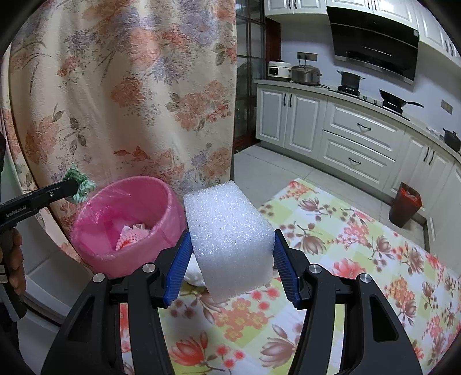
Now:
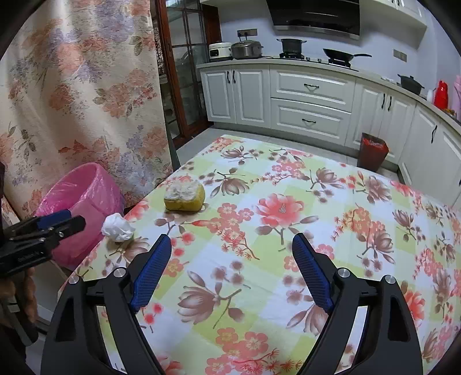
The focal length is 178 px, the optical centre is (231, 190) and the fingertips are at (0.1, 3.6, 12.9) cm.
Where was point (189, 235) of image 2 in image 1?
[274, 290]
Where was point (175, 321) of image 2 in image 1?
[255, 366]
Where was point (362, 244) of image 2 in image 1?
[397, 309]
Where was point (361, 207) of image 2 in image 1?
[403, 278]
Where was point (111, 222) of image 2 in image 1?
[194, 269]
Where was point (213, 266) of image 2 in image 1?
[294, 321]
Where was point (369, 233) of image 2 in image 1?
[403, 301]
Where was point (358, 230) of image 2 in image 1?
[397, 298]
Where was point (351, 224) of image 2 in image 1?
[394, 292]
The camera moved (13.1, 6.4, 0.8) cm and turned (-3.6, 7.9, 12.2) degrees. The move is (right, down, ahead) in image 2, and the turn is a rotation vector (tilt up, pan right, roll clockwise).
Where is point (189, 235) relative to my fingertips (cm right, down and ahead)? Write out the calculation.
Match in image 1: (274, 290)
Lens distortion: too large to triangulate
Depth by eye ~ 26.4 cm
Right of the camera ~ -6.6 cm
Down from the camera ~ 7.0 cm
Offset = (right, down, depth) - fingertips = (-6.6, 7.0, 26.4) - (0.1, 3.6, 12.9) = (-6.7, 3.4, 13.5) cm
If I closed now, would that point be between the fingertips? no
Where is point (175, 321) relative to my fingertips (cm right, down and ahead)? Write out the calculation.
Match in image 1: (255, 366)
Lens distortion: too large to triangulate
Depth by eye ~ 16.7 cm
Right of the camera ~ -6.9 cm
Down from the camera ~ 16.1 cm
Offset = (right, down, depth) - fingertips = (-6.9, 16.1, 16.7) - (0.1, 3.6, 12.9) = (-7.0, 12.5, 3.8) cm
If I closed now, would that point be between the fingertips? no
